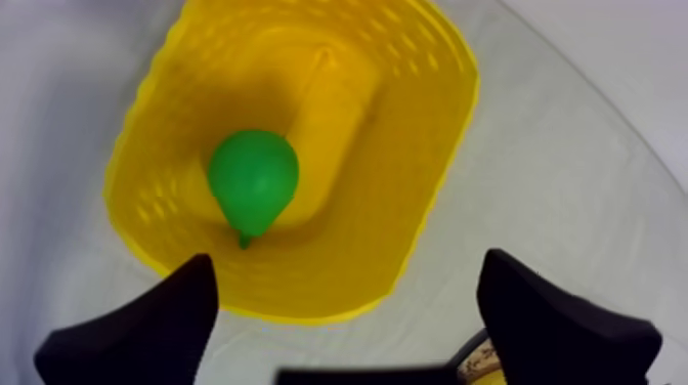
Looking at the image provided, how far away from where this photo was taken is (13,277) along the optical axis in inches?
11.19

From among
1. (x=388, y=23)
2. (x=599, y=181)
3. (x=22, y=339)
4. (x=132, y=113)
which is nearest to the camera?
(x=132, y=113)

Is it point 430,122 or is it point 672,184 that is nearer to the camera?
point 430,122

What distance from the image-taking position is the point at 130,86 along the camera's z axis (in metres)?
0.296

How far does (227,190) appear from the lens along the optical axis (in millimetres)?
269

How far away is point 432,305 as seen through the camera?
14.32 inches

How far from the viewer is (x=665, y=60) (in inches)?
11.58

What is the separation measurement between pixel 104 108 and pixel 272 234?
0.186m

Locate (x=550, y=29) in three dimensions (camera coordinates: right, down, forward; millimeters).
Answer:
(222, -179, 356)

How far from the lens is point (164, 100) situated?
21.9cm

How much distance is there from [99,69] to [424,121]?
0.915 ft

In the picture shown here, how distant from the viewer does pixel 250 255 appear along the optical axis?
29.0 cm

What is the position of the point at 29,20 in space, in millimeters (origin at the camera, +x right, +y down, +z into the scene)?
(-306, -170, 267)

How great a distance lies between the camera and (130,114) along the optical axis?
18.8 centimetres

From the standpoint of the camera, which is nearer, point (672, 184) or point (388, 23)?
point (388, 23)

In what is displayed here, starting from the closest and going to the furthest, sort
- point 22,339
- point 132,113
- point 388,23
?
1. point 132,113
2. point 388,23
3. point 22,339

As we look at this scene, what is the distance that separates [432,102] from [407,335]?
0.721ft

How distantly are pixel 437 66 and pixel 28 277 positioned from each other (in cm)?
40.8

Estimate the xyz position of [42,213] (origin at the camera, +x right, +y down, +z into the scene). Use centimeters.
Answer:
(-27.9, 1.7, 28.9)

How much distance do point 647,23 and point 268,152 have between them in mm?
371

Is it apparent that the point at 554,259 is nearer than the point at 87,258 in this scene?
No

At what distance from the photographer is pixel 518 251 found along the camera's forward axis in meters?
0.375

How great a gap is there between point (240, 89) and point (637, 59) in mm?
408
